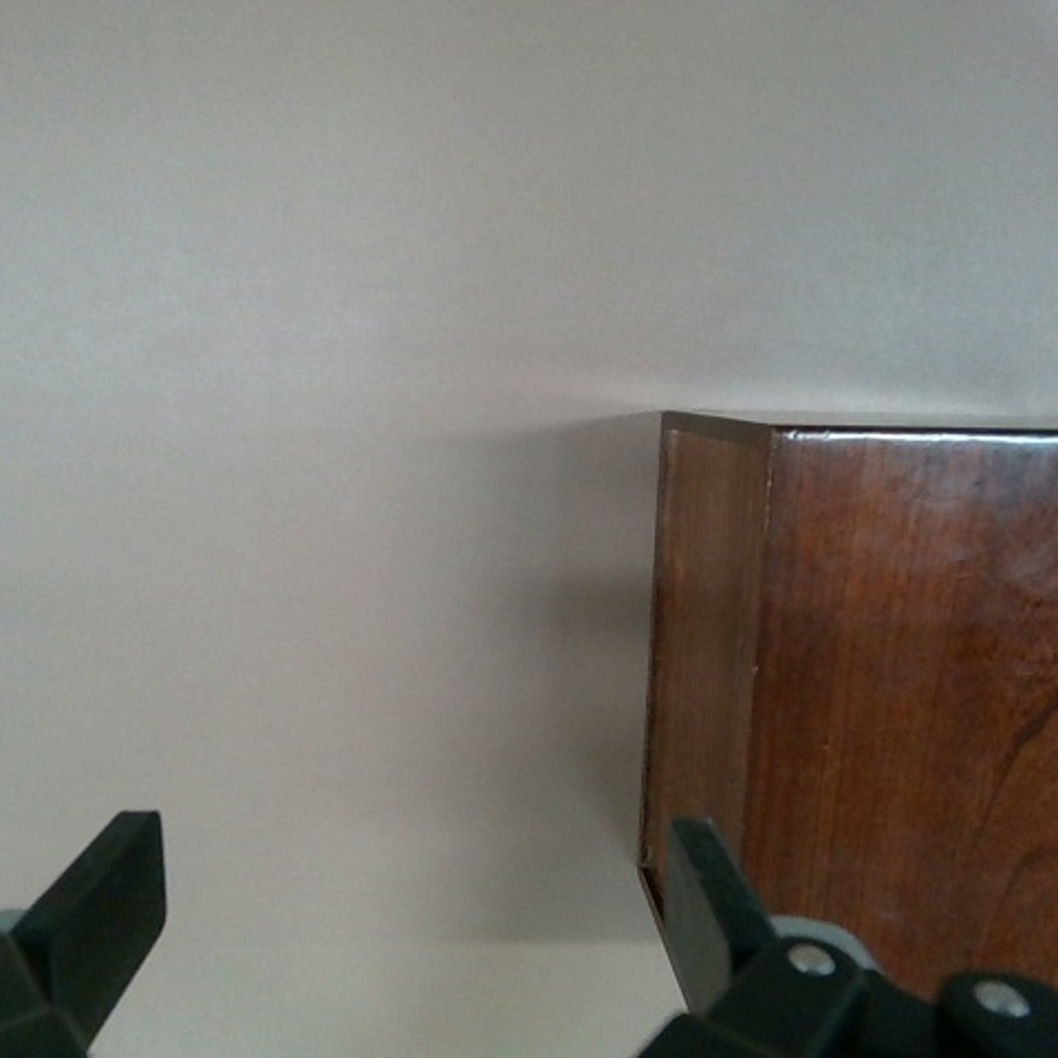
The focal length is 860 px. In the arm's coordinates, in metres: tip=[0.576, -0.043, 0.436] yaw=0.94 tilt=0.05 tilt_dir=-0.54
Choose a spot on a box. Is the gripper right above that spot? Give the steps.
Box: at (946, 708)
Spot straight below the gripper: (450, 538)
Offset right in the image ≈ 0.239 m
Offset up in the image ≈ -0.058 m
Image right, in the arm's axes = (cos(yaw), sin(yaw)) = (cos(0.94), sin(0.94)) = (0.590, 0.808)
Image up, in the arm's axes = (-sin(yaw), cos(yaw)) = (-0.808, 0.590)
Move = offset right × image right + offset up × image up = 0.239 × (0.590, 0.808) + (-0.058) × (-0.808, 0.590) = (0.188, 0.159) m
Target = tip + move = (0.576, -0.043) + (0.188, 0.159) = (0.764, 0.116) m
Length of the move = √(0.188² + 0.159²) = 0.246 m
Lined up (within 0.02 m)? 0.246 ≥ 0.02, so no
